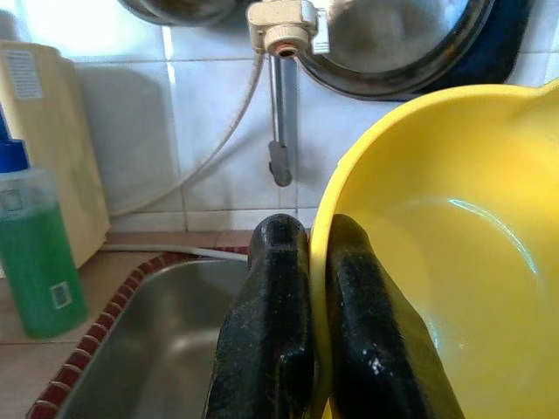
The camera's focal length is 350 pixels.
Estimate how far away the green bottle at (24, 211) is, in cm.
35.2
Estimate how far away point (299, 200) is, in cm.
59.7
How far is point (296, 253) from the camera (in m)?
0.07
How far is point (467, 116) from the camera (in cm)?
10.9
